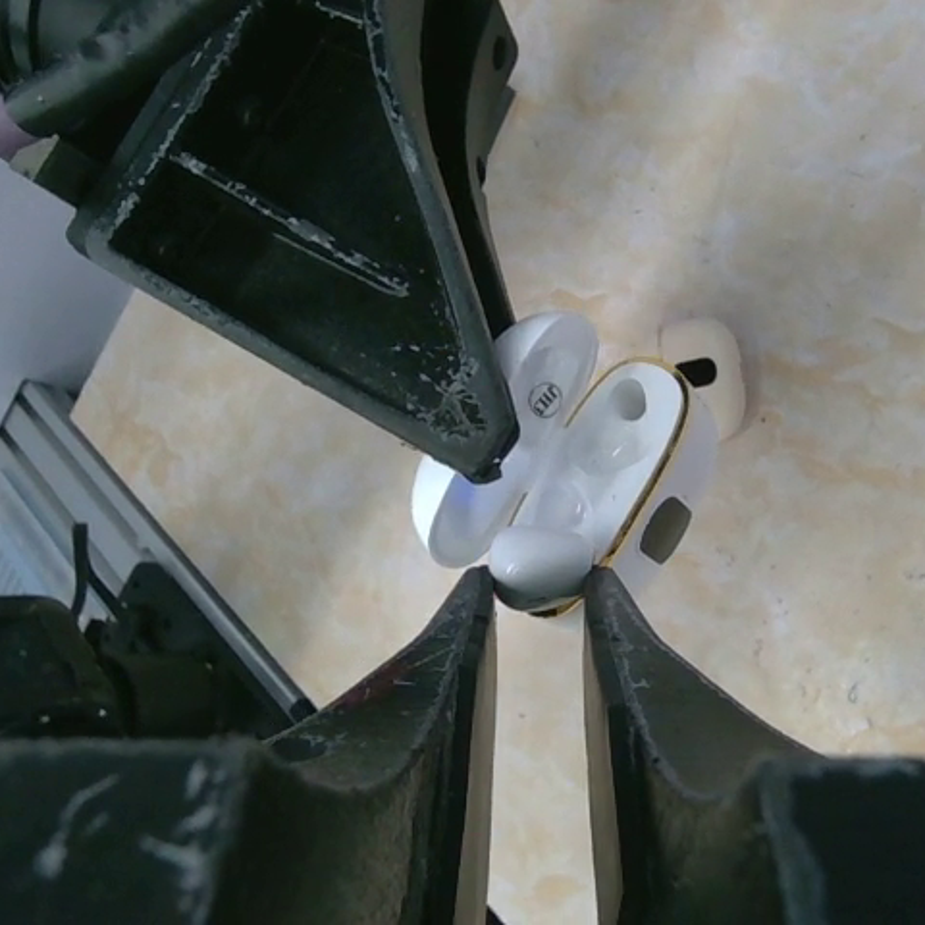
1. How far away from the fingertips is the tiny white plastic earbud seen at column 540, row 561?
approx 0.5cm
